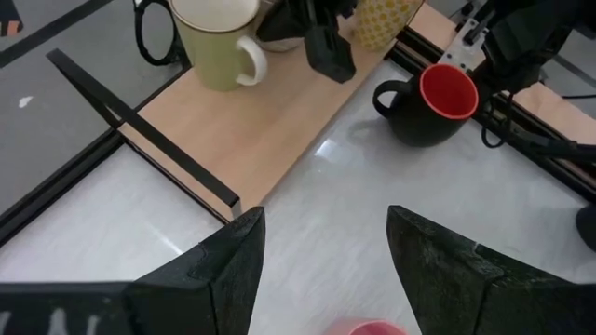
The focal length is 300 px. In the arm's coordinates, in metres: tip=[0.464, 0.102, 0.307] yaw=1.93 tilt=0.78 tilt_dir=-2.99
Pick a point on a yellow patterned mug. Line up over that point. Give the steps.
Yellow patterned mug: at (384, 15)
Spot straight below the gripper: (262, 278)
Gap right in the picture ≈ 0.140 m
Gap up in the picture ≈ 0.333 m
Picture right, in the arm's axes = (cos(yaw), sin(yaw)) = (cos(1.93), sin(1.93)) = (-0.352, 0.936)
Picture up, in the arm's axes = (-sin(yaw), cos(yaw)) = (-0.936, -0.352)
Move = gap right × picture right + gap up × picture up = 0.140 × (-0.352, 0.936) + 0.333 × (-0.936, -0.352) = (-0.361, 0.014) m
Goal = tip + move = (0.464, 0.102) + (-0.361, 0.014) = (0.103, 0.116) m
Distance to move = √((-0.361)² + 0.014²) = 0.361 m
Lined up already (within 0.02 m)? 0.361 ≥ 0.02, so no
